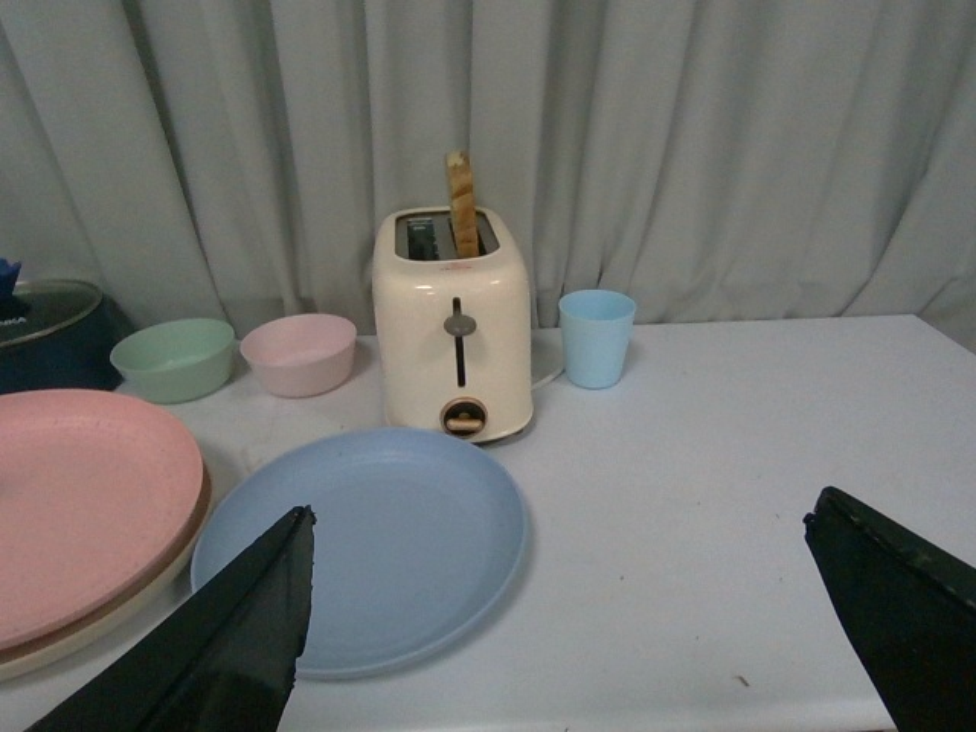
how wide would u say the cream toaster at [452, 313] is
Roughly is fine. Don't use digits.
thirteen centimetres

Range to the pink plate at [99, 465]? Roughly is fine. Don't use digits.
fifty-two centimetres

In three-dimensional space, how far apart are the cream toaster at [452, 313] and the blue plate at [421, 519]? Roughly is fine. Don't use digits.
sixteen centimetres

